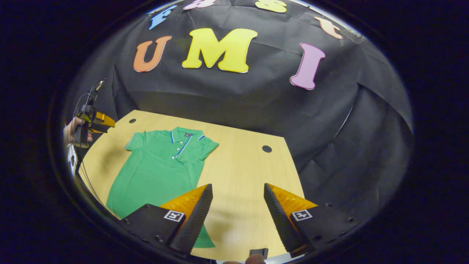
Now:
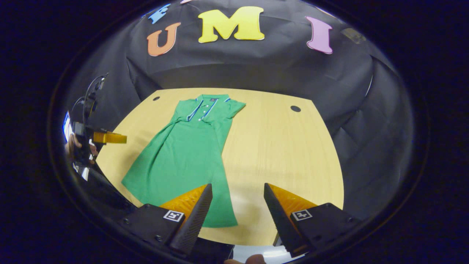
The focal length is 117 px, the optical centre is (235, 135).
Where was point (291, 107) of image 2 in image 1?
[263, 147]
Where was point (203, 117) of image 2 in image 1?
[176, 156]
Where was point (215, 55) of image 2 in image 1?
[195, 84]
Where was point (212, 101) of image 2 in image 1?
[187, 137]
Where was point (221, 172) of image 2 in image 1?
hidden
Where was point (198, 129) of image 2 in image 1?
[171, 168]
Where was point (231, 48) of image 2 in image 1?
[212, 79]
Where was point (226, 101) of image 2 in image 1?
[200, 139]
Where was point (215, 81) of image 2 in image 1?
[192, 112]
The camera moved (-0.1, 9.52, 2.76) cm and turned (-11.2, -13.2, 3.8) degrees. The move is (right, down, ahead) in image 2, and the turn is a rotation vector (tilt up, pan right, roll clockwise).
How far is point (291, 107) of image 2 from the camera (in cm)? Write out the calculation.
Match in image 1: (263, 147)
Lens distortion: too large to triangulate
Estimated depth: about 51.8 cm
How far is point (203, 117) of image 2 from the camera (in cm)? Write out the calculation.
Match in image 1: (176, 156)
Lens distortion: too large to triangulate
Estimated depth: about 43.1 cm
